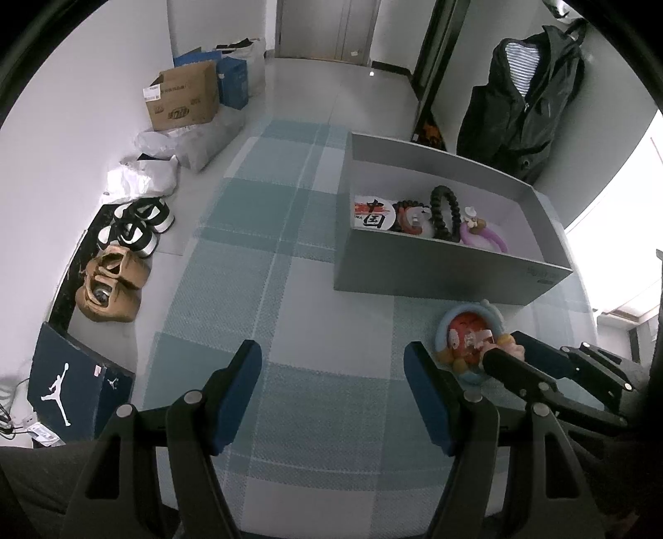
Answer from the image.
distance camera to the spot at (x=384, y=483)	11.4 cm
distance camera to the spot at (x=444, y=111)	93.0 cm
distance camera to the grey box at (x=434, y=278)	15.1 cm
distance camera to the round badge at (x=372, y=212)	19.5 cm
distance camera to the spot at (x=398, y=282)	15.8 cm
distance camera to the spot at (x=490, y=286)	15.7 cm
